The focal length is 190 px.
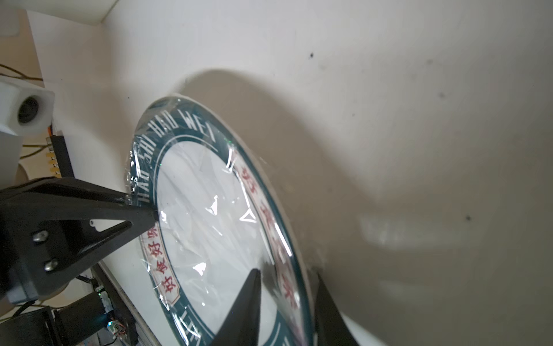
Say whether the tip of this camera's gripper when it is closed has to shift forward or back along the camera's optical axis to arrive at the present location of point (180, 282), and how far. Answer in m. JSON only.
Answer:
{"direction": "forward", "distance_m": 0.064}

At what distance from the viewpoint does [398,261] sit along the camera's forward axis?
0.071 meters

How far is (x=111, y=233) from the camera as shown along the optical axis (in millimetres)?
162

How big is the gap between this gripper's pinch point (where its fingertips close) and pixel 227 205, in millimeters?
45

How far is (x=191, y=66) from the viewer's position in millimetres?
102

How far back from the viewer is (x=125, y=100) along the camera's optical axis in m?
0.164

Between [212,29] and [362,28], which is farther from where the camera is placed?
[212,29]

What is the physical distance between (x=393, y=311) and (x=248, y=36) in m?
0.118

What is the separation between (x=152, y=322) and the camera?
283mm

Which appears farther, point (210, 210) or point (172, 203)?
point (172, 203)

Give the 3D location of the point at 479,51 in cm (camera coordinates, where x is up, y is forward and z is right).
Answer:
(2.8, 4.9, 5.1)

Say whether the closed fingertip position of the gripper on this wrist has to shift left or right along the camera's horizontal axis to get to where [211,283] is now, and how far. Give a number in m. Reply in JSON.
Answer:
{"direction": "left", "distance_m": 0.046}

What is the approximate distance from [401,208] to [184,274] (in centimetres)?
15.8

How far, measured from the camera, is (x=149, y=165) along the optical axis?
0.144 meters

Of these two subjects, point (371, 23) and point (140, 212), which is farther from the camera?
point (140, 212)

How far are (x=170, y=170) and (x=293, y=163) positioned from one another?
9.1 cm

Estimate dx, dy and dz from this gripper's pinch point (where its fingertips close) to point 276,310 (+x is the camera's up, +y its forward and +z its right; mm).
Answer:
(-18, 7, -2)

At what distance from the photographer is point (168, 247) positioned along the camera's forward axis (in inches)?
6.30

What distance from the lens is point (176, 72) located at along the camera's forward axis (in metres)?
0.111

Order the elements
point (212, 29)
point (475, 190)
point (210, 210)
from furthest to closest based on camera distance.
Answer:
point (210, 210) → point (212, 29) → point (475, 190)

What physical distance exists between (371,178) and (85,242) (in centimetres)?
21.6

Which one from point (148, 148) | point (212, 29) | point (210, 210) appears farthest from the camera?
point (148, 148)

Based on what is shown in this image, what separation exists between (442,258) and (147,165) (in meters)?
0.177

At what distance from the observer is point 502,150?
0.050 m

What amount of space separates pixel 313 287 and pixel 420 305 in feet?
0.128

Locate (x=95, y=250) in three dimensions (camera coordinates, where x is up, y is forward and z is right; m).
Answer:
(-0.060, 0.157, -0.148)

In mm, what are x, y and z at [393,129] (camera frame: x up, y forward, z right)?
(12, 61, 36)
